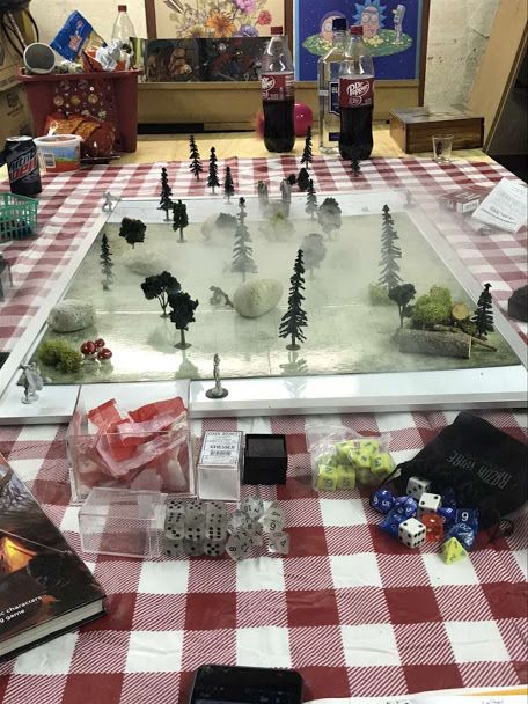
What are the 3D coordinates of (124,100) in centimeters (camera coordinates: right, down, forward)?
(-43, -77, 216)

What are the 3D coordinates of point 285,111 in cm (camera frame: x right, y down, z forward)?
(7, -73, 215)

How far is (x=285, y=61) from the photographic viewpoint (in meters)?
2.20

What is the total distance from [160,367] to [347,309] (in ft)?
1.04

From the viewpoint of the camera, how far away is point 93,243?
1.45 metres

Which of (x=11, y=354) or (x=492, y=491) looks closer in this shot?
(x=492, y=491)

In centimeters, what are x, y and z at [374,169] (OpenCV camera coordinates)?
(30, -50, 195)

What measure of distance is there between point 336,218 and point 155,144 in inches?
45.7

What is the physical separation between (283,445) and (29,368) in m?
0.38

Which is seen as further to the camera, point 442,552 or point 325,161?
point 325,161

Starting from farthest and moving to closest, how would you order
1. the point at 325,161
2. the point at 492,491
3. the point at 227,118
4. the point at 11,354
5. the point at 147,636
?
the point at 227,118, the point at 325,161, the point at 11,354, the point at 492,491, the point at 147,636

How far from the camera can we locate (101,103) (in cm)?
213

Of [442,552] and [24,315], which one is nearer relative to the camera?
[442,552]

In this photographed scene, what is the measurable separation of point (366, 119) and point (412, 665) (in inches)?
67.7

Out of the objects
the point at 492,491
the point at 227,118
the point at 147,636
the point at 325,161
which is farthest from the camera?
the point at 227,118

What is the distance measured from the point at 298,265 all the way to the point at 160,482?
0.50m

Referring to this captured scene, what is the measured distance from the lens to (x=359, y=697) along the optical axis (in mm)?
569

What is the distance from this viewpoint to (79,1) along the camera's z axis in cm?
291

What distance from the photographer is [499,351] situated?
100cm

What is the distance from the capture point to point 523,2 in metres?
2.41

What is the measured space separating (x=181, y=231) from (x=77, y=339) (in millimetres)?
446

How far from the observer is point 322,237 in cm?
131

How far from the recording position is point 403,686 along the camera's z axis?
58 cm
